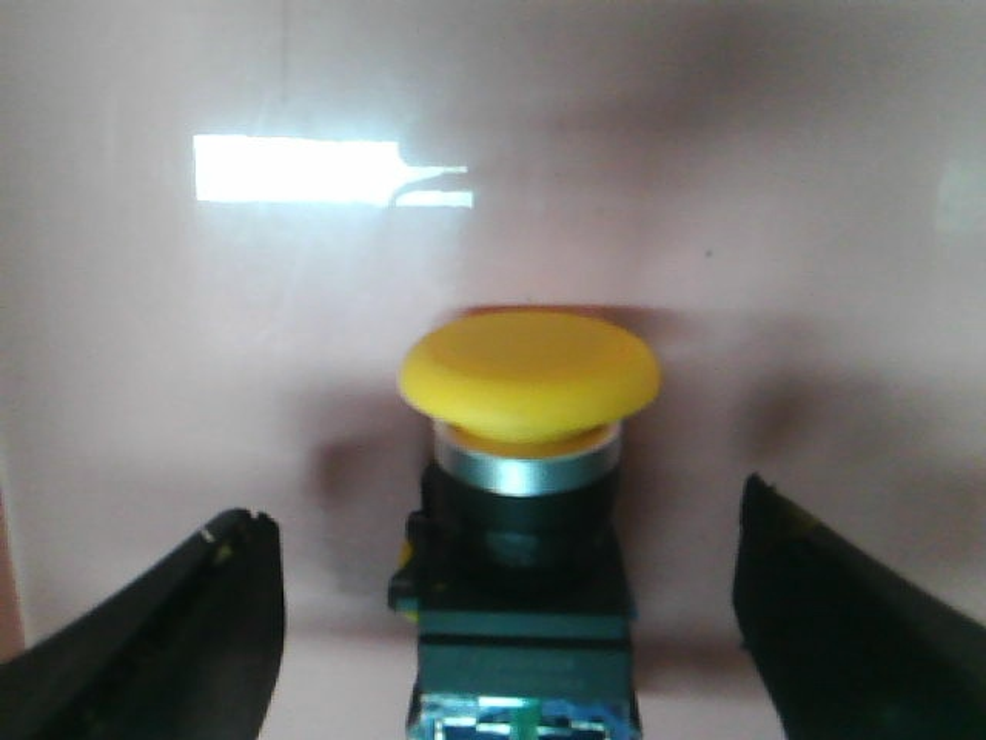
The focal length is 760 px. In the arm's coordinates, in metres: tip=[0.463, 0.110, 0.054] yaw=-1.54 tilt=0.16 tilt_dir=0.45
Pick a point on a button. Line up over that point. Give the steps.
Button: at (529, 384)
Spot straight below the gripper: (507, 560)
Gap right in the image: about 0.004 m
Gap up in the image: about 0.030 m
Image right, in the arm's axes = (cos(yaw), sin(yaw)) = (cos(-1.54), sin(-1.54)) = (0.031, -1.000)
Image up, in the arm's axes = (-sin(yaw), cos(yaw)) = (1.000, 0.031)
Move = gap right * image right + gap up * image up = 0.004 * (0.031, -1.000) + 0.030 * (1.000, 0.031) = (0.030, -0.003) m
New position = tip + move = (0.463, 0.110) + (0.030, -0.003) = (0.493, 0.107) m
Length of the move = sqrt(0.030^2 + (-0.003)^2) = 0.030 m
Lined up to begin with (within 0.02 m)? 0.030 >= 0.02, so no
